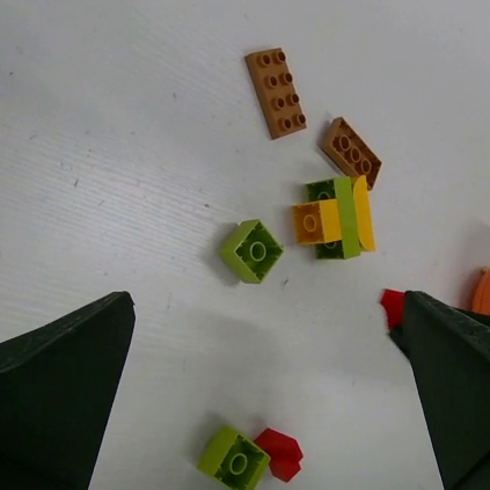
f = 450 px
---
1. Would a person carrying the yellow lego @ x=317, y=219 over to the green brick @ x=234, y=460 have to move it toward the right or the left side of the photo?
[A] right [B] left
B
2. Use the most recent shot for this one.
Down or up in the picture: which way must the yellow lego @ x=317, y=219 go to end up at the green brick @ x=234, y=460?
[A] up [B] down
B
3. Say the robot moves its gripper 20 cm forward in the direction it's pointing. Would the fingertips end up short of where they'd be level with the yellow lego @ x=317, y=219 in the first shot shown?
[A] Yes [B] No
B
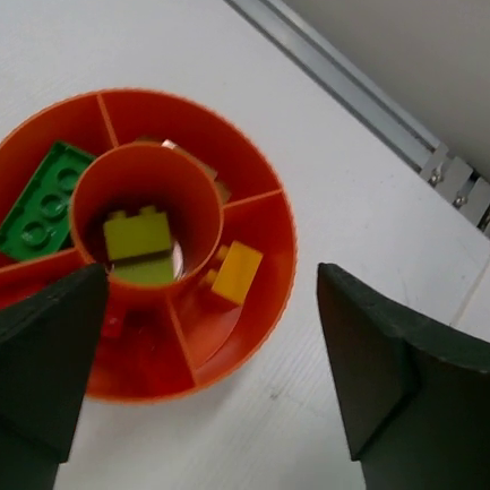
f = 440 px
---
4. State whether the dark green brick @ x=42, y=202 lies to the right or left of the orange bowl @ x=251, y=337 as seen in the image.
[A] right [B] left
B
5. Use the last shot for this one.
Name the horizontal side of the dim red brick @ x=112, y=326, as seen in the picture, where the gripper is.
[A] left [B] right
B
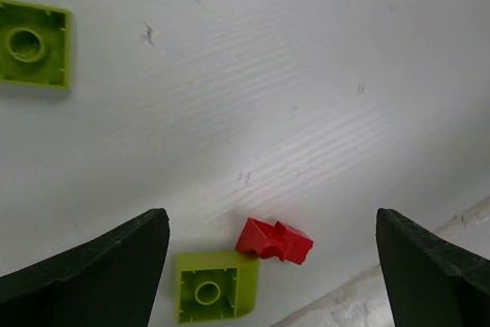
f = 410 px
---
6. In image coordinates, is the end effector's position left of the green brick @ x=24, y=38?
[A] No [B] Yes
A
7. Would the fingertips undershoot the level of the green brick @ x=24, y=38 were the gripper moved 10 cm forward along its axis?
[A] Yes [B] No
B
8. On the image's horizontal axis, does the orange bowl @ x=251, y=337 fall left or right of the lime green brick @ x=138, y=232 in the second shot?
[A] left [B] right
B
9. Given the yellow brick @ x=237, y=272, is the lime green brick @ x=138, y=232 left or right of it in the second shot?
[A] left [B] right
A
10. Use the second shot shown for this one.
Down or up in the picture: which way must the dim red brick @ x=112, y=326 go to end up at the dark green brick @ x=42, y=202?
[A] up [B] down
A
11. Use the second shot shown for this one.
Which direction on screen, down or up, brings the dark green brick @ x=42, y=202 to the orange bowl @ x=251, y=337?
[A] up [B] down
B
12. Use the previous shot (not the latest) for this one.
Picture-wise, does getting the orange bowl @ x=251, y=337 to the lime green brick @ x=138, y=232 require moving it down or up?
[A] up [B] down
A
